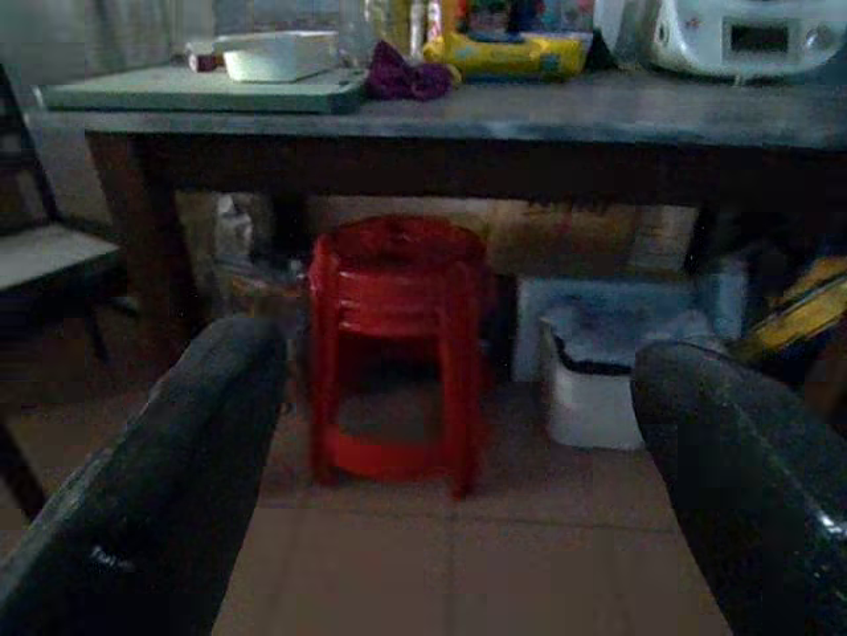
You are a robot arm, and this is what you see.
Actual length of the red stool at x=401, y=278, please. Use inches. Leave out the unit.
18.8
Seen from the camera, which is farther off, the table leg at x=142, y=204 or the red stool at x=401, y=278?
red stool
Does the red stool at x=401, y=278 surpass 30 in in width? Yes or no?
no
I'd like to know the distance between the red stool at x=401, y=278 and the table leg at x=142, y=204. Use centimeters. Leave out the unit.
36.8
